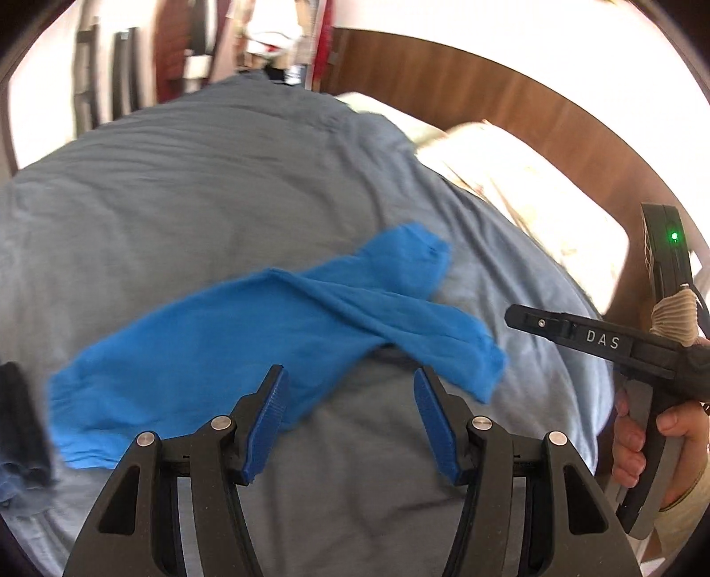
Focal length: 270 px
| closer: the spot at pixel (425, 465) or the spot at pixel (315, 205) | The spot at pixel (425, 465). |
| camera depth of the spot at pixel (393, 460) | 24.7 cm. |
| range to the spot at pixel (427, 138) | 71.5 cm. |
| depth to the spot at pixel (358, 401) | 28.6 cm. |
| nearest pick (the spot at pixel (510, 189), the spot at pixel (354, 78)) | The spot at pixel (510, 189). |
